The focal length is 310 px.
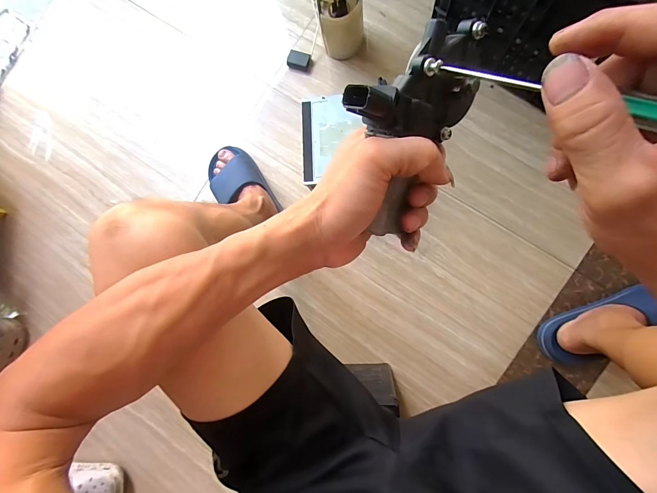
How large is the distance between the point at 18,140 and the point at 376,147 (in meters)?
1.08

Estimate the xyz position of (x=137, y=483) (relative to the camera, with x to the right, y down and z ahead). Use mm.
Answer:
(-456, 566, 753)

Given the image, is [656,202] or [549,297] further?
[549,297]

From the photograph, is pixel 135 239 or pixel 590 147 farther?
pixel 135 239

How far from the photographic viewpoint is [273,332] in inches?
14.46

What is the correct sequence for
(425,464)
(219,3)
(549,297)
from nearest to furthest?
(425,464) → (549,297) → (219,3)

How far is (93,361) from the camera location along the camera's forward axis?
20.3 centimetres

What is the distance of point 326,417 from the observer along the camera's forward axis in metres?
0.38

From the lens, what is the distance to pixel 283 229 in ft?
0.68

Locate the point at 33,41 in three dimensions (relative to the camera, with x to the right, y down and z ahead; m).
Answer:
(-0.767, -0.535, 0.821)

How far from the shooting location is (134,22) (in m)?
0.79

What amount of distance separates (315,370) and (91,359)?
275 millimetres

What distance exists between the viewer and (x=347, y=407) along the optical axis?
420mm

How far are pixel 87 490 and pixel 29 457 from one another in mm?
764

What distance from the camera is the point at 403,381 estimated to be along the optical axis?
69.3 cm

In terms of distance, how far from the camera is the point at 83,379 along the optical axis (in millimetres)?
202

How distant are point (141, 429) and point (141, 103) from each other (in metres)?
0.81

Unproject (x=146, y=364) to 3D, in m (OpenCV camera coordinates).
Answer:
(-0.125, 0.081, 0.216)

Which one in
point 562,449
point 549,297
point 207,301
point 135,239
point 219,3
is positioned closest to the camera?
point 207,301

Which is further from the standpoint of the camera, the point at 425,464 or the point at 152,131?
the point at 152,131

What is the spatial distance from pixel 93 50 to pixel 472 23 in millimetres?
968

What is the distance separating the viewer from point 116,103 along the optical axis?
798 millimetres

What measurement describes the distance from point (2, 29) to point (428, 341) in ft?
4.40
